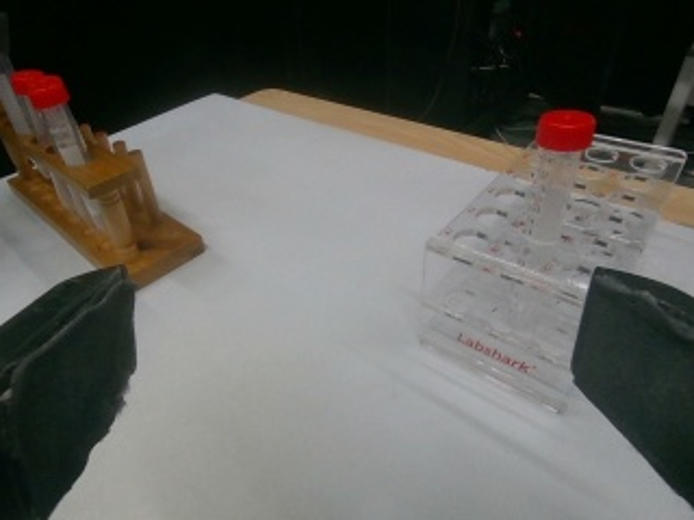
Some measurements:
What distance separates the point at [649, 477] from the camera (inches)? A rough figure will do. Approx. 8 in.
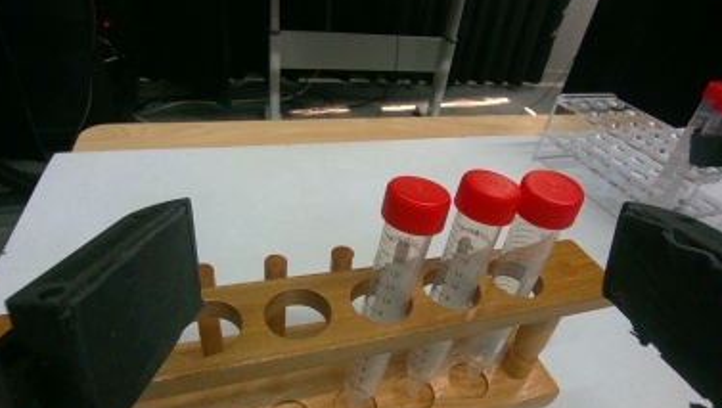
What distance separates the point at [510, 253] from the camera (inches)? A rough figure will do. Approx. 6 in.
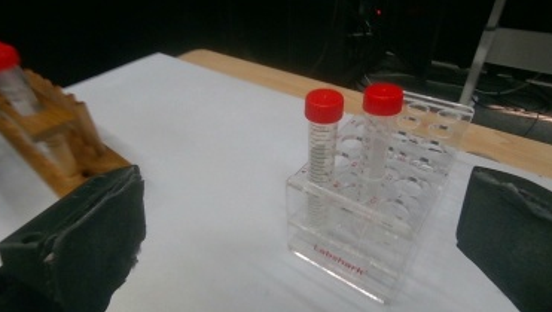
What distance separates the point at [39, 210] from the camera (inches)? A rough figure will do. Approx. 11 in.
